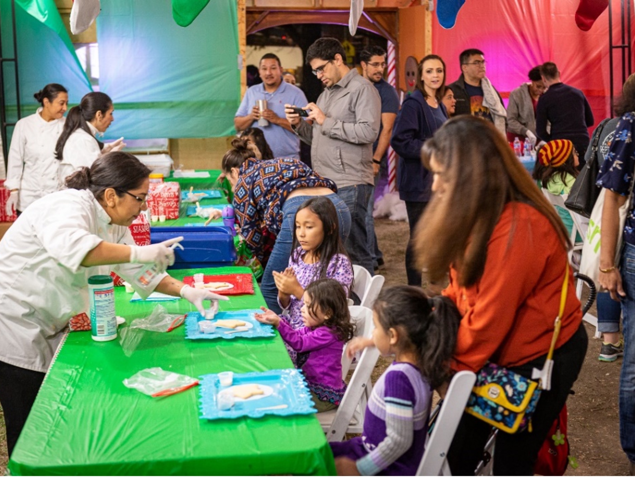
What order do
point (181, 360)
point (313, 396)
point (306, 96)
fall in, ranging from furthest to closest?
point (306, 96) → point (313, 396) → point (181, 360)

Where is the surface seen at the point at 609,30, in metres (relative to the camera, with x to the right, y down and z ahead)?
(2.66, -1.89, 6.71)

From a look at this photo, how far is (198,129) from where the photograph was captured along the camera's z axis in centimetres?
708

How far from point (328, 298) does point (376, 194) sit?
6815mm

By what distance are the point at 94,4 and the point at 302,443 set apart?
368cm

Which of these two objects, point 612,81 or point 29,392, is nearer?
point 29,392

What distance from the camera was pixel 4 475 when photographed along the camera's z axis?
2.92 metres

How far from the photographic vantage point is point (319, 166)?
14.9 feet

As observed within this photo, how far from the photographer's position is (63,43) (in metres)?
6.62

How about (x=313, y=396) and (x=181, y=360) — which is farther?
(x=313, y=396)

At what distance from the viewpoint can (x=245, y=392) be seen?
6.15ft

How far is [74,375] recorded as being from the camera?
6.72 ft

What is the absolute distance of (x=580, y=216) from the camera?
15.1 ft

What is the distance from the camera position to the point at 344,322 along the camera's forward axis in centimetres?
266

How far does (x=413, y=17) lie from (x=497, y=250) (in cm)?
727

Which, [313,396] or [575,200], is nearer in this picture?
[313,396]

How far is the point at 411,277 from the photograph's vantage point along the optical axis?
4.86 meters

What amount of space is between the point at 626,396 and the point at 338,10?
692 cm

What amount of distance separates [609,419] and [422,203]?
1.78 metres

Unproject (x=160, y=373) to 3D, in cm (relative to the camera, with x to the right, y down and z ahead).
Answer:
(-44, 38, 203)

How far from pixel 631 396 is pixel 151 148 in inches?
225

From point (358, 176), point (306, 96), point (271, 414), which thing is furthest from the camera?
point (306, 96)

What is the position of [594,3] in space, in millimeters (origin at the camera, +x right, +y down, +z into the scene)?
(2638, -2233, 7016)
